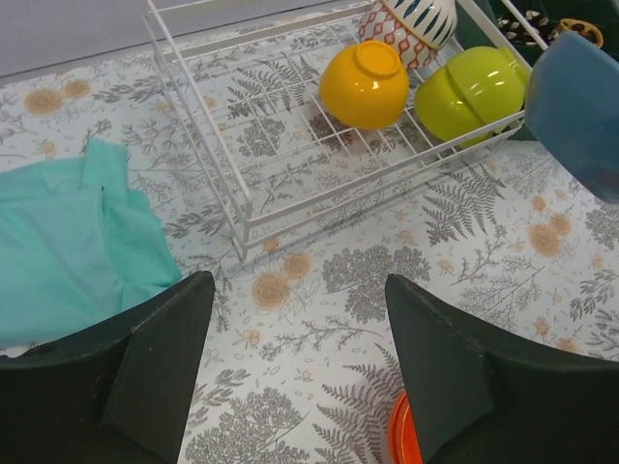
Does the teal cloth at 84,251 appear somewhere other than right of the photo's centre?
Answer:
Yes.
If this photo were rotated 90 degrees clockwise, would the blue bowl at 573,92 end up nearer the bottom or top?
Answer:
Bottom.
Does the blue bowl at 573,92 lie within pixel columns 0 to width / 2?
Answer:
No.
